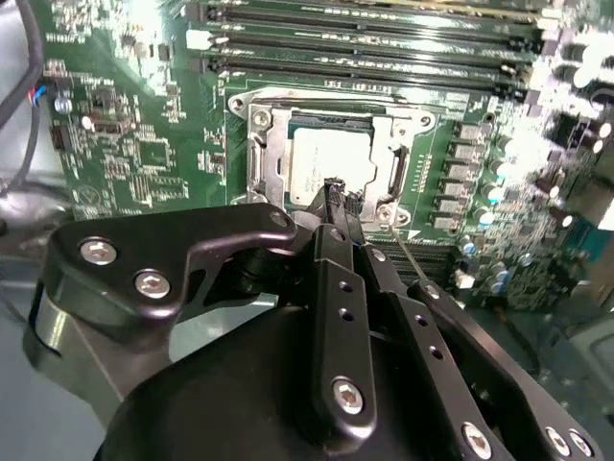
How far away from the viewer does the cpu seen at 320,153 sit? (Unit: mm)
192 mm

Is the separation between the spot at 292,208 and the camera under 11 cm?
no

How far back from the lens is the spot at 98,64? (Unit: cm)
17.9 cm

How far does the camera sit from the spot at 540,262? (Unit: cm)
23.4 cm

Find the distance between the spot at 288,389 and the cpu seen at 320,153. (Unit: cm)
14.0 cm

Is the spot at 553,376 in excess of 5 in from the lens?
yes

